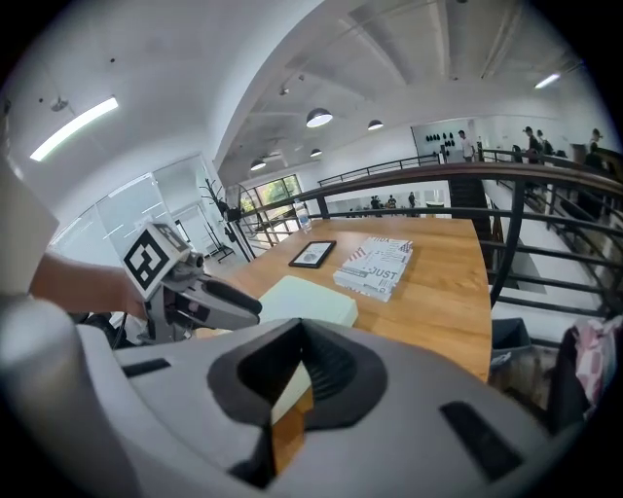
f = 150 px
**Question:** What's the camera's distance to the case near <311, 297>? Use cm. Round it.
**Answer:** 36 cm

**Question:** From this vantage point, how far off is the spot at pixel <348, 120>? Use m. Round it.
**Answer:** 4.30 m

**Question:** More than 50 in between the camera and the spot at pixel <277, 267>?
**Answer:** no

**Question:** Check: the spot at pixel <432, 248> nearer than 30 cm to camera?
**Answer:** no

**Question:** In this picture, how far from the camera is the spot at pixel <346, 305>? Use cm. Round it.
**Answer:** 30 cm

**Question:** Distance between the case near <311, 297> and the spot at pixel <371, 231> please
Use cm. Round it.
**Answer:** 48 cm

